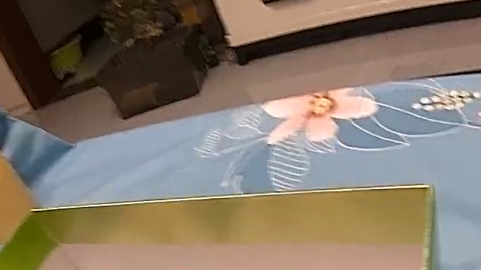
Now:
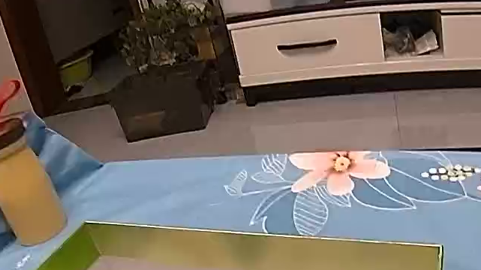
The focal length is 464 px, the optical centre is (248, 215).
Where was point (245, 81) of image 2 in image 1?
[233, 41]
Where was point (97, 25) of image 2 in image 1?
[80, 8]
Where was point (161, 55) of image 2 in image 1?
[146, 27]
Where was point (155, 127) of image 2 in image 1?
[149, 100]
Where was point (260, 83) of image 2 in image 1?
[249, 41]
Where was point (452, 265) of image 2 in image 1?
[454, 209]
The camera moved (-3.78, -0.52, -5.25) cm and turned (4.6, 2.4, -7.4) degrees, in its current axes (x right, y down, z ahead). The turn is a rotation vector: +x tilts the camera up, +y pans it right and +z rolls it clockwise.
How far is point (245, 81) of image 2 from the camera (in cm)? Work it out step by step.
Same point in image 1: (233, 41)
Lens distortion: too large to triangulate
Depth ≈ 187.5 cm
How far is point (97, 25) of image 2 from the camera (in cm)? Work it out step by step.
Same point in image 1: (80, 8)
Lens distortion: too large to triangulate
Depth ≈ 336.2 cm
